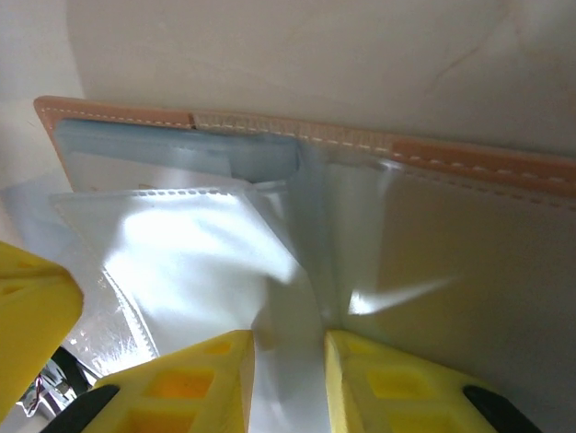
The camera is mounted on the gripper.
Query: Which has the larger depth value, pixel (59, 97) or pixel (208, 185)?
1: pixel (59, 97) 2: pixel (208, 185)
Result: 1
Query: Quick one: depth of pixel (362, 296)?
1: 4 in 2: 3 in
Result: 2
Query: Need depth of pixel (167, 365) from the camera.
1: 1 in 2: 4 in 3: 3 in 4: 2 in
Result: 3
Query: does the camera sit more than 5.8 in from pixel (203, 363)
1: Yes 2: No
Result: 2
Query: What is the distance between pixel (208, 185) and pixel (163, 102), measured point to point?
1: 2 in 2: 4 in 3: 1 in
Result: 3
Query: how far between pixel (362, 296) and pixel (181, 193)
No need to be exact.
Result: 2 in
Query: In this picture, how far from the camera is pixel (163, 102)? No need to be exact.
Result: 3 in
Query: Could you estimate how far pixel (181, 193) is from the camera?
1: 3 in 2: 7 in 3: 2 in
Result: 1
